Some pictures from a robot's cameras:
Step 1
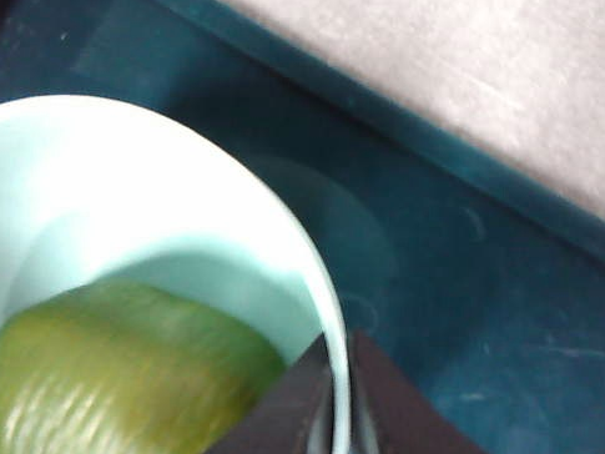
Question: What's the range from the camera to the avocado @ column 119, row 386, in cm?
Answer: The depth of the avocado @ column 119, row 386 is 13.2 cm.

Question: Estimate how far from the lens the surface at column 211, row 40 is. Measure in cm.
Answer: The surface at column 211, row 40 has a depth from the camera of 17.8 cm.

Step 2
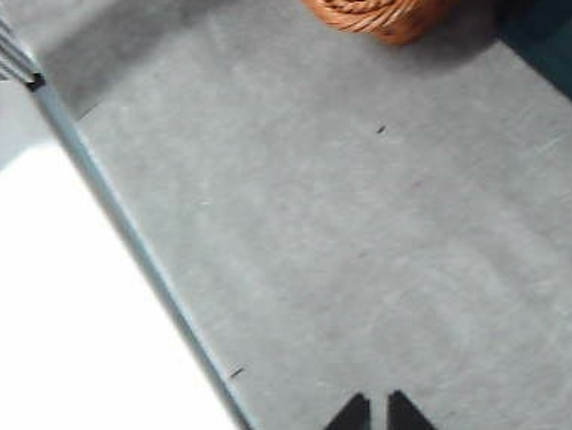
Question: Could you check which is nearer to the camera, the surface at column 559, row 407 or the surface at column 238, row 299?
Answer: In this photo, of the surface at column 559, row 407 and the surface at column 238, row 299, the one closer to the camera is the surface at column 559, row 407.

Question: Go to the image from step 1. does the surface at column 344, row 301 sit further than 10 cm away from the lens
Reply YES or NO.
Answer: YES.

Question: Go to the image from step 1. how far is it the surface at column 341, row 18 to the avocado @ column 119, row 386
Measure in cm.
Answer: In the real scene, the surface at column 341, row 18 and the avocado @ column 119, row 386 are separated by 12.1 cm, point to point.

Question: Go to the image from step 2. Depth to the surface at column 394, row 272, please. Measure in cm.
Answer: In camera coordinates, the surface at column 394, row 272 has a depth of 35.6 cm.

